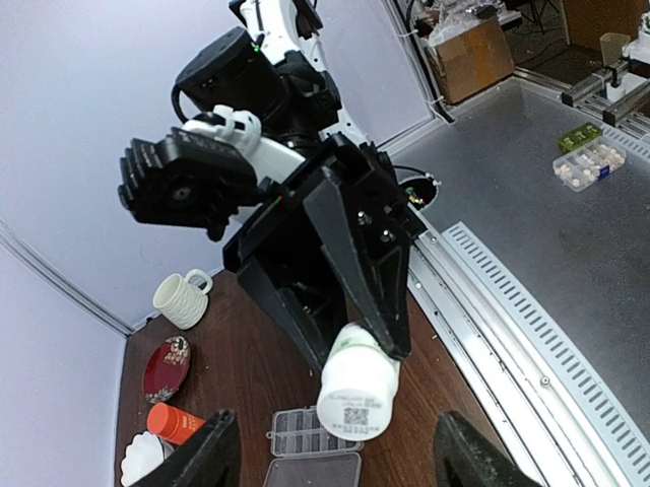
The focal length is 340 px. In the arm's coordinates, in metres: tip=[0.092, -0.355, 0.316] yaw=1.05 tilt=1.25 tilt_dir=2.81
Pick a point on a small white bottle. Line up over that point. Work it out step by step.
Small white bottle: pixel (360, 379)
Spot straight below the gripper: (361, 441)
Error right in the image: about 0.005 m
Error up in the image: about 0.018 m
Image right, in the arm's axes = (cos(yaw), sin(yaw)) = (cos(1.05), sin(1.05)) = (0.498, 0.867)
Image up, in the arm's axes = (-sin(yaw), cos(yaw)) = (-0.867, 0.498)
Move = error right * image right + error up * image up = 0.005 * (0.498, 0.867) + 0.018 * (-0.867, 0.498) = (-0.013, 0.013) m
Goal = tip + move = (0.092, -0.355) + (-0.013, 0.013) = (0.079, -0.342) m
Distance to move = sqrt((-0.013)^2 + 0.013^2) = 0.018 m
Already lined up (within 0.02 m)? 0.018 < 0.02, so yes
